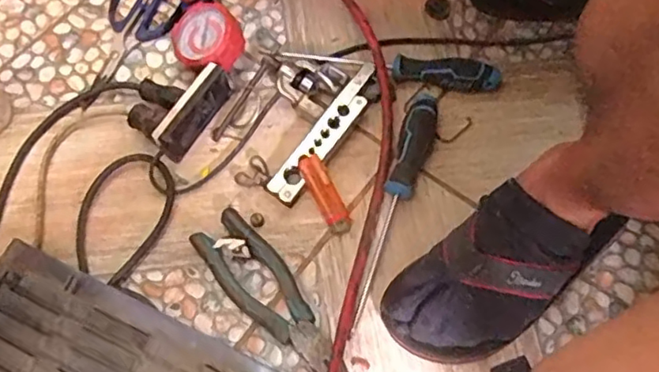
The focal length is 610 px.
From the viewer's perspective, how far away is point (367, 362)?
0.54 m

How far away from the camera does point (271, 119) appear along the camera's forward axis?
2.103ft

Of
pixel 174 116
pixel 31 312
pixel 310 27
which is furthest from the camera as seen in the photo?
pixel 310 27

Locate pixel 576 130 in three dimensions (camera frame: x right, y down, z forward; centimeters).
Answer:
(26.0, -5.9, 64.4)

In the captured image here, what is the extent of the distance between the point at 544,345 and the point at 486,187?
0.16 meters

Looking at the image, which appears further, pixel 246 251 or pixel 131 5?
pixel 131 5

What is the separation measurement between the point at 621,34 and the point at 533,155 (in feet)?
1.26

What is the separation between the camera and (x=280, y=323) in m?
0.54

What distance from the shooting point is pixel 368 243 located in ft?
1.91

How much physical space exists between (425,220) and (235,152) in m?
0.20

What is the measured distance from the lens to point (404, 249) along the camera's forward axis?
58.4 centimetres

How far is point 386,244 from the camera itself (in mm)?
580

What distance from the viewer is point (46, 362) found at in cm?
50.3

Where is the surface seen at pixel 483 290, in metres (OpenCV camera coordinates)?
(0.132, 0.088, 0.520)

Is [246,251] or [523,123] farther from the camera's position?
[523,123]

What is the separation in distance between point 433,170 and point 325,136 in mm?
115

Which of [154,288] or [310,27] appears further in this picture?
[310,27]

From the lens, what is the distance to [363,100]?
626 millimetres

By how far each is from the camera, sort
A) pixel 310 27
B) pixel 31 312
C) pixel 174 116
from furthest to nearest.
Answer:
pixel 310 27
pixel 174 116
pixel 31 312

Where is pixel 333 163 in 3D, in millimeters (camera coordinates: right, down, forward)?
(4, -23, 626)

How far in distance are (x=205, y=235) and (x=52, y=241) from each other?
0.468ft

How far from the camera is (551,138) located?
0.63 m

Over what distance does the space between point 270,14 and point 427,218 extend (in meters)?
0.30
